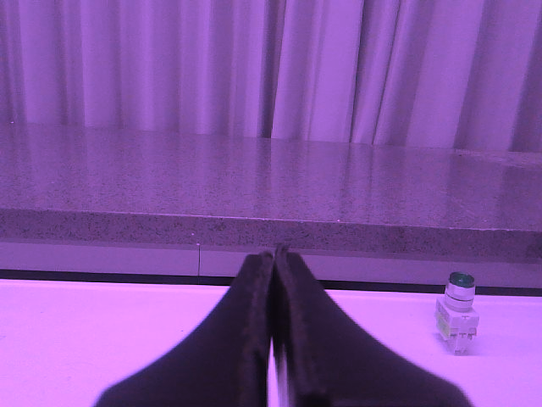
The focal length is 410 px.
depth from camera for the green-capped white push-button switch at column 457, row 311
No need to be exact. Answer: 43 cm
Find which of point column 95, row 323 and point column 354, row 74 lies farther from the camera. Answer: point column 354, row 74
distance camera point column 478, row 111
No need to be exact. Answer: 115 cm
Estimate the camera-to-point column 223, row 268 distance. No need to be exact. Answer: 55 cm
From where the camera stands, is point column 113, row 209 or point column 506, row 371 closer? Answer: point column 506, row 371
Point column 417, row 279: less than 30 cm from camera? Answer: no
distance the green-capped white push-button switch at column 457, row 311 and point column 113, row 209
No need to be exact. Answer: 41 cm
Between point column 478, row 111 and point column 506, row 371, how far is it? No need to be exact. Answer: 89 cm
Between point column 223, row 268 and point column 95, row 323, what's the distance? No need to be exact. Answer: 16 cm
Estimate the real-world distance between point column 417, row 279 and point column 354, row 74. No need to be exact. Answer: 67 cm
